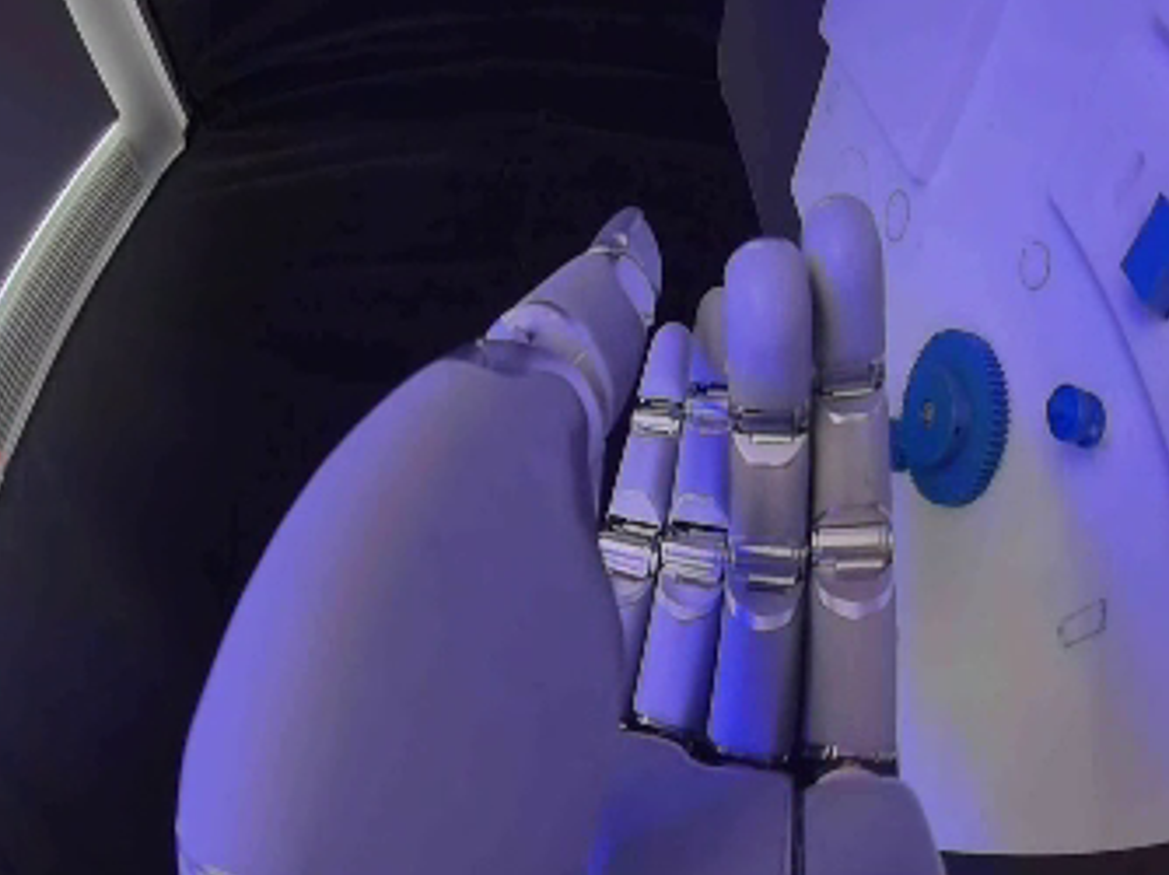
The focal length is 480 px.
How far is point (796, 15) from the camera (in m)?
0.308
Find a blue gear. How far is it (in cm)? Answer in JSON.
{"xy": [953, 425], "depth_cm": 14.2}
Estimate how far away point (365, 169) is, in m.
1.015
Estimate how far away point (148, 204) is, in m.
1.075
